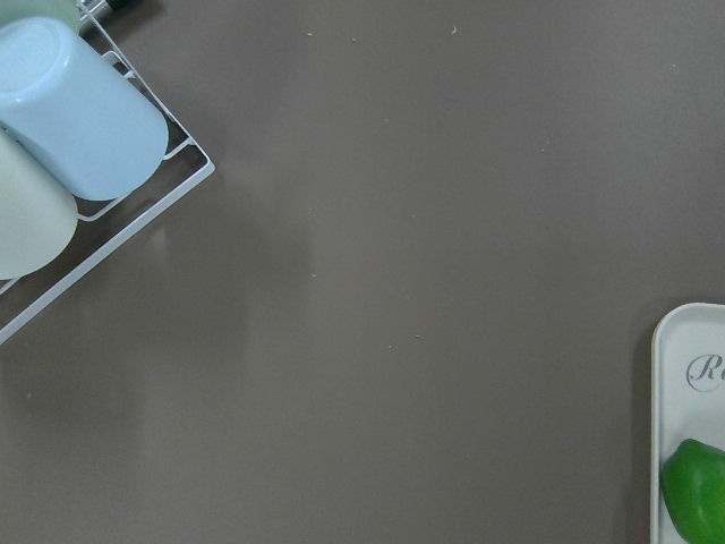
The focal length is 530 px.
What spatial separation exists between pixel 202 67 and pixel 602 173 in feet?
1.088

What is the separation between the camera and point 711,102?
42.5cm

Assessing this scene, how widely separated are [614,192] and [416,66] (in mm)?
187

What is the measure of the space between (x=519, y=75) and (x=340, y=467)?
13.24 inches

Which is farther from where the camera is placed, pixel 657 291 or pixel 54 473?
pixel 657 291

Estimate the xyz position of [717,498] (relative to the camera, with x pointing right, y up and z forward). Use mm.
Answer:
(220, -138, 325)

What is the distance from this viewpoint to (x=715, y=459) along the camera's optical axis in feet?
1.099

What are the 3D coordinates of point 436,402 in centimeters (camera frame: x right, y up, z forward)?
(5.3, -9.2, 38.1)

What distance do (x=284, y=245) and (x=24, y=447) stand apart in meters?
0.235

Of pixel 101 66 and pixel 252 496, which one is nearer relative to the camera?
pixel 101 66

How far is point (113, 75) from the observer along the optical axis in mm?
290

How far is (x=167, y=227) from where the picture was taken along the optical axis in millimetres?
405

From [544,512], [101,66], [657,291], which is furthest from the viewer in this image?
[657,291]

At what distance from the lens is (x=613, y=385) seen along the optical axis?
0.384 meters

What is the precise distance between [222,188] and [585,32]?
324 mm

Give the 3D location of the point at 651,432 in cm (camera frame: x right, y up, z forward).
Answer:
(20.5, -11.2, 37.4)

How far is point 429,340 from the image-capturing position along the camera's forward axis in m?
0.390

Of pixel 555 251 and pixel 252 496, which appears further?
pixel 555 251

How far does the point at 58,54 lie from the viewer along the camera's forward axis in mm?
260

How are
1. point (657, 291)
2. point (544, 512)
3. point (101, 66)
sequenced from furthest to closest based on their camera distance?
1. point (657, 291)
2. point (544, 512)
3. point (101, 66)

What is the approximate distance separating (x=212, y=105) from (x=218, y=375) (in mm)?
213

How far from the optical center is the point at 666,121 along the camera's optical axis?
422mm

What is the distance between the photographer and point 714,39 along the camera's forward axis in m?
0.436
